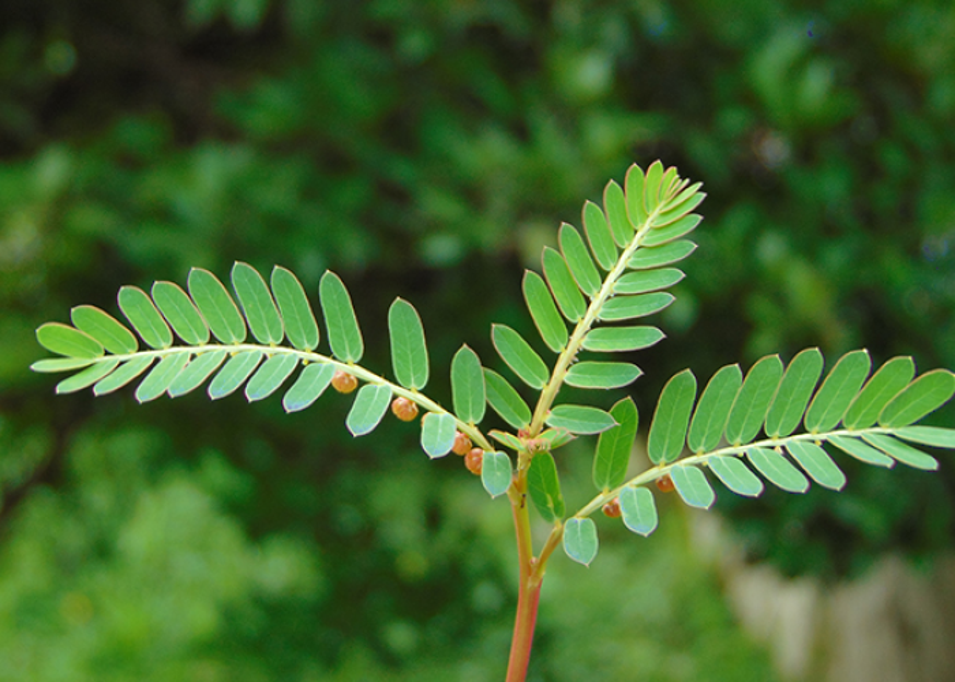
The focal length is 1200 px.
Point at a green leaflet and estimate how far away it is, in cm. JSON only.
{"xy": [671, 419], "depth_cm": 12.3}
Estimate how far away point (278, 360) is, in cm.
12.2
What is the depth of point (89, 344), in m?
0.12
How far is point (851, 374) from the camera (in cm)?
12.1
